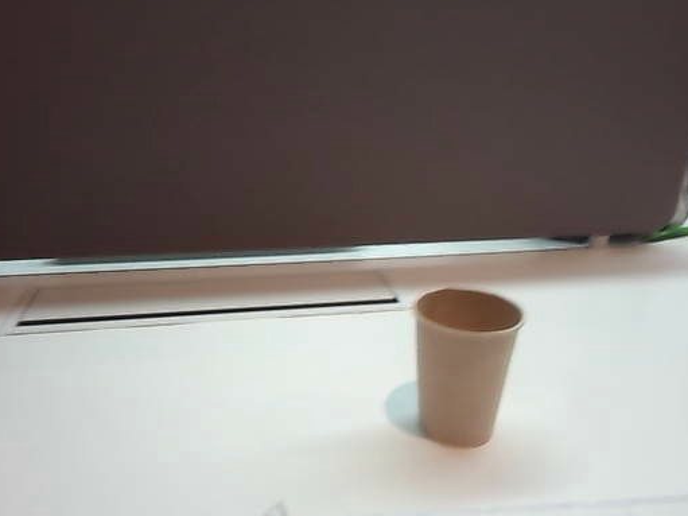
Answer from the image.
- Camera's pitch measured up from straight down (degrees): 71 degrees
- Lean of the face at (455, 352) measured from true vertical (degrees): 10 degrees
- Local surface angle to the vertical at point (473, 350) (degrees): 11 degrees
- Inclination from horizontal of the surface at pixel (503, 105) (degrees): 88 degrees
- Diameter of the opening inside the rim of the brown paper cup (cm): 7.1 centimeters
